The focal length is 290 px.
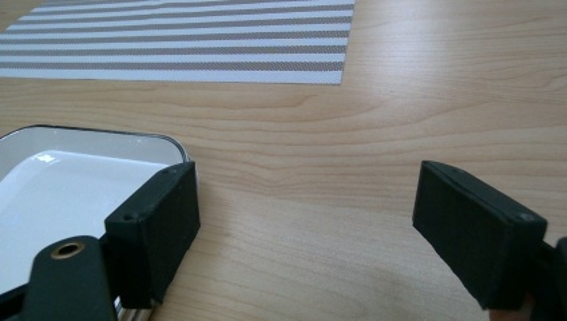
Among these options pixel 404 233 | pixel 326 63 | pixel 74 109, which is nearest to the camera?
pixel 404 233

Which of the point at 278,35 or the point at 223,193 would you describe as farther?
the point at 278,35

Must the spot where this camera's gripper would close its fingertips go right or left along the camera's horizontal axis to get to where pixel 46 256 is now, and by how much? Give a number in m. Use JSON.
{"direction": "left", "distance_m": 0.058}

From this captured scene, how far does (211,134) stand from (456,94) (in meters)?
0.165

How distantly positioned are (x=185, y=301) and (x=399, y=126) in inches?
6.06

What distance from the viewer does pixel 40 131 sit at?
18.8 cm

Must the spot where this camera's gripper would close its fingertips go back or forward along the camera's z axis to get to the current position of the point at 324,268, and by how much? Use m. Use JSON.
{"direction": "forward", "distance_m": 0.025}

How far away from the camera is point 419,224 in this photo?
9.3 cm

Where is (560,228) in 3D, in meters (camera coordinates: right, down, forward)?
(0.125, 0.031, 0.130)

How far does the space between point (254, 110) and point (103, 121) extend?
12.5 cm

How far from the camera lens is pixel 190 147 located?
0.651 ft

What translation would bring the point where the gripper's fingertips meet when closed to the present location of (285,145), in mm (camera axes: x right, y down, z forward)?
(-7, -16, 73)

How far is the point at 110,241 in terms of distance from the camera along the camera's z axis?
0.065 m

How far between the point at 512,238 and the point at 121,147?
196 mm

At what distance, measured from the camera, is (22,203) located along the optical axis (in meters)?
0.181

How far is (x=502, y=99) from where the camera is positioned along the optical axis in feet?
0.586

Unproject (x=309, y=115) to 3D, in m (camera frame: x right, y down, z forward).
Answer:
(0.018, -0.030, 0.197)

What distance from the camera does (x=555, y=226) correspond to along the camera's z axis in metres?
0.131

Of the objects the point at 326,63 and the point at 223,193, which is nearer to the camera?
the point at 223,193

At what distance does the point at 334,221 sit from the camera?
0.150 meters

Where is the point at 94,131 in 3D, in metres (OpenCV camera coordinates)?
(-0.119, -0.018, 0.181)

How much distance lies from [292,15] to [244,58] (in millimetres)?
73

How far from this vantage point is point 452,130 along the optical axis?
0.171 metres

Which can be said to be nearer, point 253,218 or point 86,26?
point 253,218

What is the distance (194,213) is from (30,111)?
0.265 m

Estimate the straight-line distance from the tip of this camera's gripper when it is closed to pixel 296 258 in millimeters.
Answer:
51

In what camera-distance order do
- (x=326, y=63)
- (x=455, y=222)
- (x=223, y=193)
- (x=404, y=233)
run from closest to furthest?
(x=455, y=222) < (x=404, y=233) < (x=223, y=193) < (x=326, y=63)
